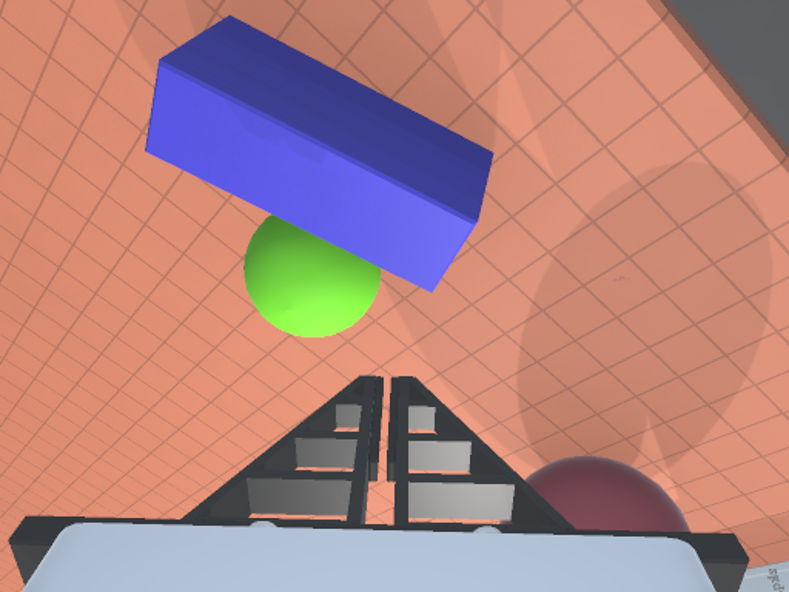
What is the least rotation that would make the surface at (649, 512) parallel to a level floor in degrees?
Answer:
roughly 90°
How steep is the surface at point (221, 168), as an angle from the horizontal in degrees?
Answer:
roughly 0°
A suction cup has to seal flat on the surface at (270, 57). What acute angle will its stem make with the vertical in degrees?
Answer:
roughly 90°
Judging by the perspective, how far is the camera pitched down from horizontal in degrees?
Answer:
roughly 49°
